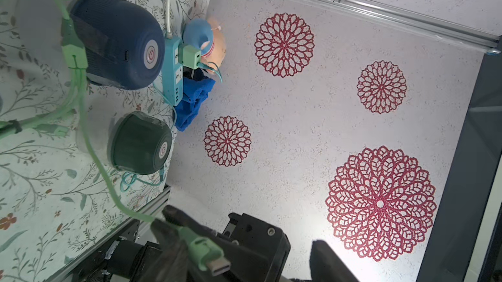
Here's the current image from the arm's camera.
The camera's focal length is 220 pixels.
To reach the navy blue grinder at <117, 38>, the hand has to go left.
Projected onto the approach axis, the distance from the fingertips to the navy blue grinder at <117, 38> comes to 14.7 centimeters.
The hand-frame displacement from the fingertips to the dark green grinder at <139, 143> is 15.7 centimeters left, 6.6 centimeters down and 19.7 centimeters forward.
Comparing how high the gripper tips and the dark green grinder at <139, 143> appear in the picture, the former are lower.
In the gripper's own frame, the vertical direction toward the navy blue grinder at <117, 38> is up.
